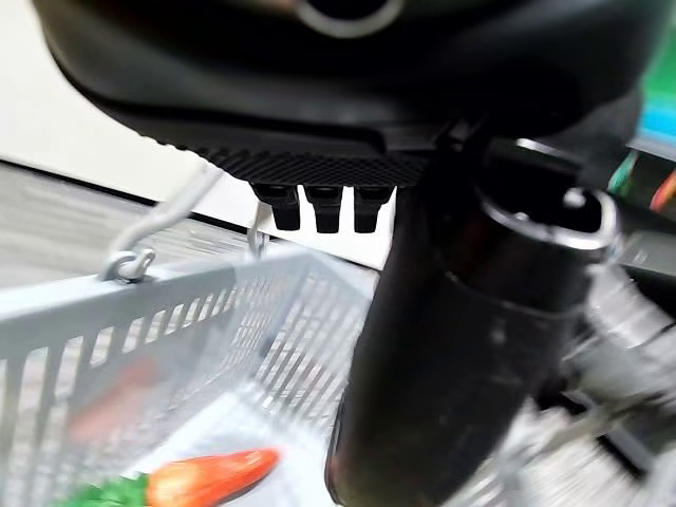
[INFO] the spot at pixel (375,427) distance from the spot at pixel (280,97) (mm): 81
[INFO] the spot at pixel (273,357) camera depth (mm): 377
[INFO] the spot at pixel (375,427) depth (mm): 86
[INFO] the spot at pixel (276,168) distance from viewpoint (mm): 77
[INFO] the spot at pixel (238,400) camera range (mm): 359
